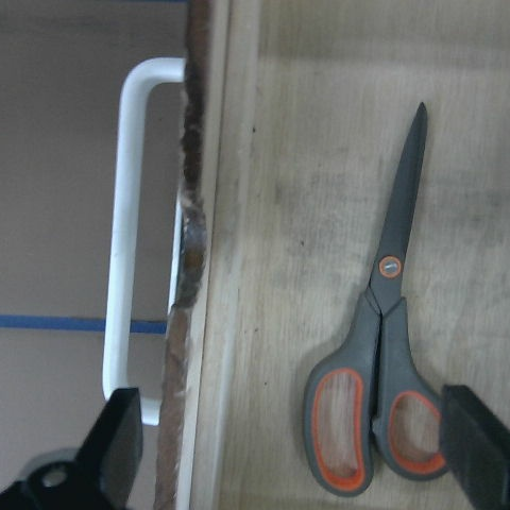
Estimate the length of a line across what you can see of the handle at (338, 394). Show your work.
Physical span: about 3.1 cm
Edges: (305, 393), (371, 396)
Span in pixels = sqrt((371 - 305)^2 + (396 - 393)^2) = 66 px
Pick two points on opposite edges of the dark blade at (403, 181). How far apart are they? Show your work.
Physical span: about 9.5 cm
Edges: (381, 307), (415, 114)
Span in pixels = sqrt((415 - 381)^2 + (307 - 114)^2) = 196 px
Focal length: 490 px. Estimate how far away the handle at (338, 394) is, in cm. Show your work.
Distance = focal length * physical span / span in pixels = 490 * 3.1 / 66 = 23.0 cm
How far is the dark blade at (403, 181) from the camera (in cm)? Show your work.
Distance = focal length * physical span / span in pixels = 490 * 9.5 / 196 = 23.8 cm
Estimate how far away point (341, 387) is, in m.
0.235
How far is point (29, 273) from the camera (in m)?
0.364
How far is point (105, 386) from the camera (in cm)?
22.3
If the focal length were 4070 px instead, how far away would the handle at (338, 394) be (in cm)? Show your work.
Distance = focal length * physical span / span in pixels = 4070 * 3.1 / 66 = 191.2 cm
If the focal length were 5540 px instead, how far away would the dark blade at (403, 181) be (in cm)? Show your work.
Distance = focal length * physical span / span in pixels = 5540 * 9.5 / 196 = 268.5 cm
